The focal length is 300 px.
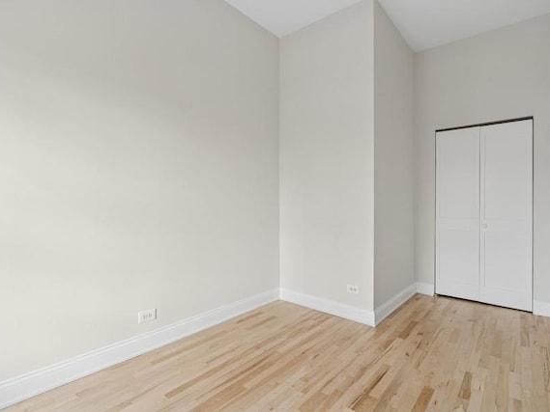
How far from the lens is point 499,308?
11.0 ft

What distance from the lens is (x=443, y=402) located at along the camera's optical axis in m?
1.82

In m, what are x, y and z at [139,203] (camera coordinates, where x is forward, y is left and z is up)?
(2.47, 1.09, 0.02)

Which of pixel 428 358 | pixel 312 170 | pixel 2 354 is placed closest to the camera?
pixel 2 354

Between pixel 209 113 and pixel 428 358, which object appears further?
pixel 209 113

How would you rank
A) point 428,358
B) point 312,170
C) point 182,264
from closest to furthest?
point 428,358, point 182,264, point 312,170

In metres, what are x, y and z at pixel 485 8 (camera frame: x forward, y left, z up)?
(3.08, -2.22, 2.09)

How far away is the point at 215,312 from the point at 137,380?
3.22 ft

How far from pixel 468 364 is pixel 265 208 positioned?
95.1 inches

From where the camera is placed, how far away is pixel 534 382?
6.52 ft

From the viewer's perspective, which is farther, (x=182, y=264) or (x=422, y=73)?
(x=422, y=73)

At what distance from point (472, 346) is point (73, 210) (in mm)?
3303

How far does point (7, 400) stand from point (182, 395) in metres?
1.02

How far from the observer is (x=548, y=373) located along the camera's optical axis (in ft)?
6.80

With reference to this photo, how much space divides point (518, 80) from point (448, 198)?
1.50 metres

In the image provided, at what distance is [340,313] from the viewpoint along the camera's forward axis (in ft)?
10.6

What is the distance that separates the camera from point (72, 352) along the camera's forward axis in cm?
213

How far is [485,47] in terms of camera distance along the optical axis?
11.4 feet

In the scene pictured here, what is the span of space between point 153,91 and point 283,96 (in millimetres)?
1738

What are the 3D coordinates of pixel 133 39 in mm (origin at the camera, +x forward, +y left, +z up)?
(2426, 1119, 1330)

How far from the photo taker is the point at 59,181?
2.07 m

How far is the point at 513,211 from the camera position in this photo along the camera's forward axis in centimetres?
331

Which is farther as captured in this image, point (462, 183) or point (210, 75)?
point (462, 183)
